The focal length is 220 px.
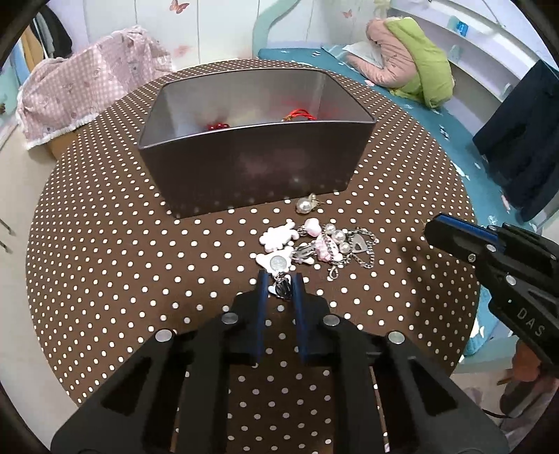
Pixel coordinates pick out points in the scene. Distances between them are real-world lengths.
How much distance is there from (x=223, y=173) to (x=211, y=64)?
35.6cm

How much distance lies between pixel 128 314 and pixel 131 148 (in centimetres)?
17.6

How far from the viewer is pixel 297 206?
153 mm

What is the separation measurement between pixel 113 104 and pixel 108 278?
32.3 centimetres

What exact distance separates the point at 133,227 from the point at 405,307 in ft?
0.694

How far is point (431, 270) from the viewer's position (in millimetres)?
140

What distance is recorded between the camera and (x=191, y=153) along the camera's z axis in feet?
0.334

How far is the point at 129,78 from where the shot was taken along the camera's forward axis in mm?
646

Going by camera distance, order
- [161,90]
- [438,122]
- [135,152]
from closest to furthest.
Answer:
[161,90] → [135,152] → [438,122]

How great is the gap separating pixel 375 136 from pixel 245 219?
0.603 ft

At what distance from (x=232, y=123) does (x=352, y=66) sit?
1.434m

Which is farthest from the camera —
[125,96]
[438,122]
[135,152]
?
[438,122]

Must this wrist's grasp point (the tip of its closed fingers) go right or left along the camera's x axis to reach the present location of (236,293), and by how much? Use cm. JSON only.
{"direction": "left", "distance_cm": 2.6}

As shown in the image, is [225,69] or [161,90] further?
[225,69]

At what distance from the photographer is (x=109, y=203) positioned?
14.8cm

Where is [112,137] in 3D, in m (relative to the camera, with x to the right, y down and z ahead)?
(-0.214, -0.113, 0.195)

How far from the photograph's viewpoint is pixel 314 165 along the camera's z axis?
0.136 meters

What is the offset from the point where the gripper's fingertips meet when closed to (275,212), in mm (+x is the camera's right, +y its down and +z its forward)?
(-3, -44, 25)

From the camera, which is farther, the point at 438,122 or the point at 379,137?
the point at 438,122

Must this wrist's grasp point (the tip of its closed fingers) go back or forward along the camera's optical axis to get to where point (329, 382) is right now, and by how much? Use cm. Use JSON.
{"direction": "back", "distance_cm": 3.0}

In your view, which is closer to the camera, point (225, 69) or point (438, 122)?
point (225, 69)

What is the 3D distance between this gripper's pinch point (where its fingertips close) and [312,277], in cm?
2.2

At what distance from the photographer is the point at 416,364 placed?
0.046m

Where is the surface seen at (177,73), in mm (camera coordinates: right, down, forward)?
(-193, -289, 296)

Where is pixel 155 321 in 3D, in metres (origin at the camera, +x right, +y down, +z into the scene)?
(-0.079, 0.060, 0.109)

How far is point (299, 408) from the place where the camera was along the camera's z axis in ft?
0.298

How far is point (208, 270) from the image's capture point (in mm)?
130
